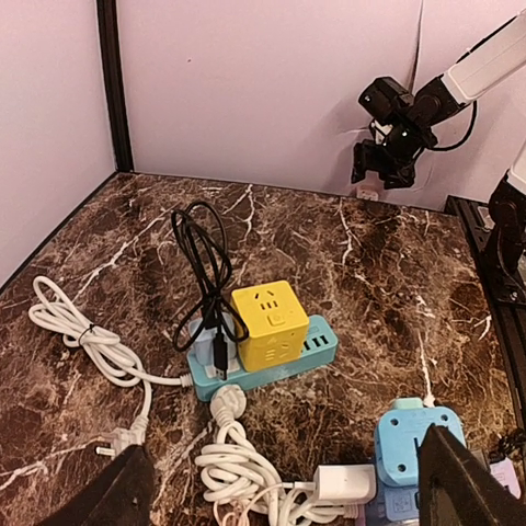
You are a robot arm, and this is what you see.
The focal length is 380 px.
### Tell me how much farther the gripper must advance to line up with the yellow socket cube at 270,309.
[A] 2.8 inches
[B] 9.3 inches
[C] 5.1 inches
B

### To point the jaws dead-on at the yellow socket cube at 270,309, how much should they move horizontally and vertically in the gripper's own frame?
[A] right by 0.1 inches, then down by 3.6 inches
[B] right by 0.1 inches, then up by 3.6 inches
A

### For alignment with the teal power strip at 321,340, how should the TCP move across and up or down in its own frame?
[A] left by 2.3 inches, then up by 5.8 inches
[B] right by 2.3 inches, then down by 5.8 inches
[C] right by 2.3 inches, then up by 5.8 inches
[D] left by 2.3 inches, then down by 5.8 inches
B

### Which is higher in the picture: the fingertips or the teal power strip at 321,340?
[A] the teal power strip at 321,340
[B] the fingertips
A

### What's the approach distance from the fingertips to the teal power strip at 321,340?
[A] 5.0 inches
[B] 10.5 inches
B

